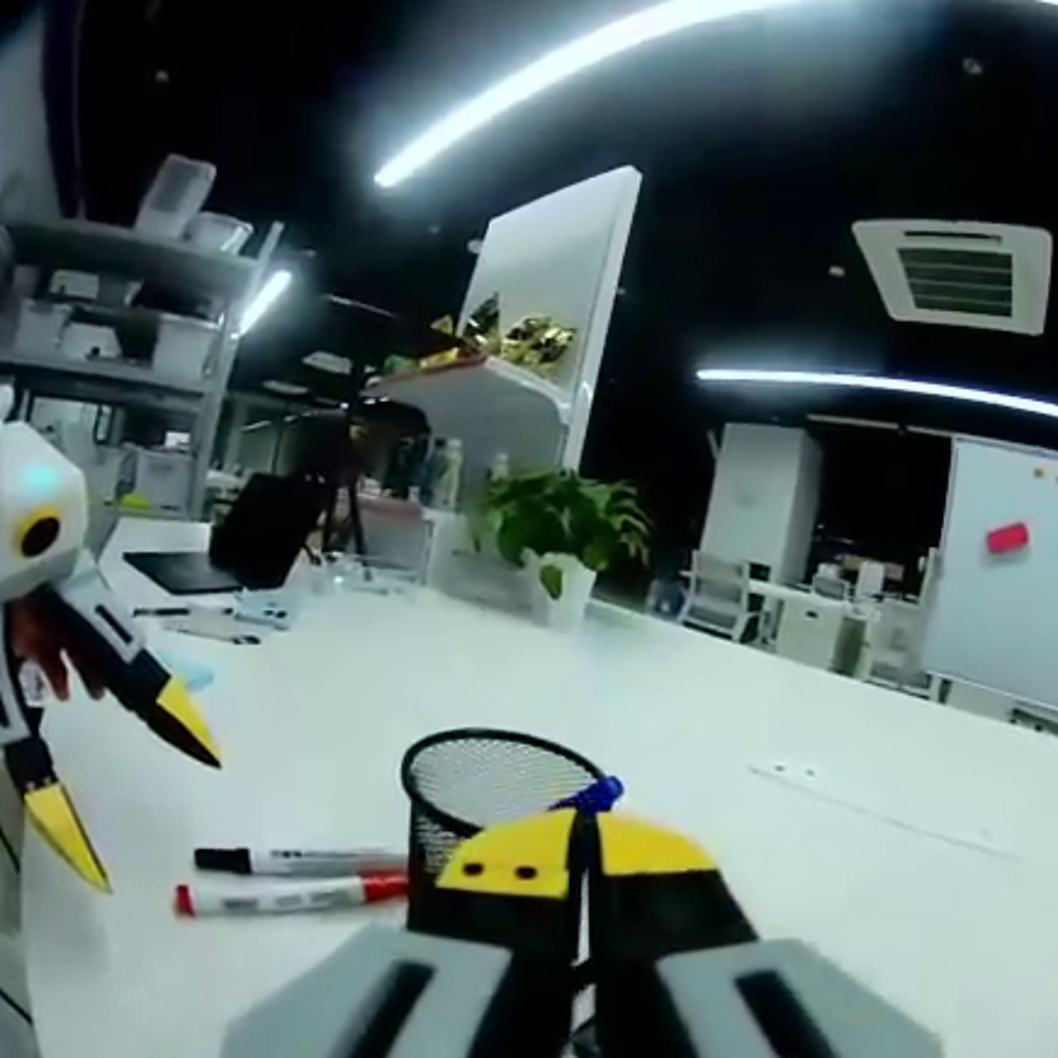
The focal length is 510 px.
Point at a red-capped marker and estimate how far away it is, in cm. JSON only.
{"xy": [334, 893], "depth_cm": 19.1}
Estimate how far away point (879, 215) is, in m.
1.58
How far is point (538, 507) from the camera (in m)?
0.96
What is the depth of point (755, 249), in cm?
237.3
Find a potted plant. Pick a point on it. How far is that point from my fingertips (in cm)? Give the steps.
Where the fingertips would meet: at (633, 777), depth ~ 12.8 cm
Potted plant: at (560, 524), depth ~ 93.6 cm
Ahead = object depth - fingertip depth = 93.6 - 12.8 = 80.8 cm
Right of the fingertips ~ -6.7 cm
Down from the fingertips ~ -13.6 cm
Distance = sqrt(ahead**2 + right**2 + down**2) = sqrt(80.8**2 + (-6.7)**2 + (-13.6)**2) = 82.2 cm
